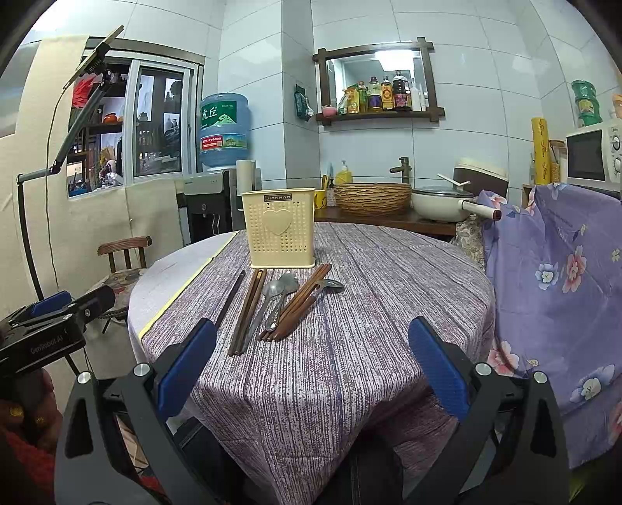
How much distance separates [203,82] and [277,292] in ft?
4.732

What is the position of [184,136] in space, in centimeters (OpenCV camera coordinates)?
(-71.8, -64.4, 109.9)

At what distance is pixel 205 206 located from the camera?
1.071 meters

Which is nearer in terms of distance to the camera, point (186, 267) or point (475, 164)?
point (186, 267)

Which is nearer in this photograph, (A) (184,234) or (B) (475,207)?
(B) (475,207)

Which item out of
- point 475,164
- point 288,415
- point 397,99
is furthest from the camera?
point 397,99

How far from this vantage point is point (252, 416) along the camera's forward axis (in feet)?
0.607

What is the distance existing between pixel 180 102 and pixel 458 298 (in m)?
1.542

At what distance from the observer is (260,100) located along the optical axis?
108.6 centimetres

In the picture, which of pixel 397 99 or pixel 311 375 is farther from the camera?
pixel 397 99

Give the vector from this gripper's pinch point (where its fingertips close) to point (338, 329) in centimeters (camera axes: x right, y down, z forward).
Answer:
(3.1, 5.9, 14.7)

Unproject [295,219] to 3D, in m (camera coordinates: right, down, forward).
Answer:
(-0.031, -0.059, 0.449)

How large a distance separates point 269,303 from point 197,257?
32.2cm

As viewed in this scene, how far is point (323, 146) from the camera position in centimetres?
142.0

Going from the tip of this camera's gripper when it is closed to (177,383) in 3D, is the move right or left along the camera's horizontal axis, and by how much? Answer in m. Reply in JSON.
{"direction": "left", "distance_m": 0.052}

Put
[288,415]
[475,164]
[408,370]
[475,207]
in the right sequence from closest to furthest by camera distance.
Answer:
[288,415] < [408,370] < [475,207] < [475,164]

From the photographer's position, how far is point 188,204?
1.125 m

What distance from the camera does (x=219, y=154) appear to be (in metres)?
1.033

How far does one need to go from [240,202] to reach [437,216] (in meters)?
0.854

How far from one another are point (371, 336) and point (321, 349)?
6.0cm

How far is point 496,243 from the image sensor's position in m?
0.663

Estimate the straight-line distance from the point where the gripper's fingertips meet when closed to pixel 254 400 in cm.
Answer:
12.3

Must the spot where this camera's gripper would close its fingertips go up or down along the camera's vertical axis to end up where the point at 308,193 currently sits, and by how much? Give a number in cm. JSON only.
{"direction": "up", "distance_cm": 14.2}

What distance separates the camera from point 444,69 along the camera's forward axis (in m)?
0.928

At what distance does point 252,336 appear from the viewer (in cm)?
26.6

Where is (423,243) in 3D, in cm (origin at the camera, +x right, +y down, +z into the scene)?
(30.6, -1.9, 60.7)

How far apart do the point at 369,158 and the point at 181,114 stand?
1.133m
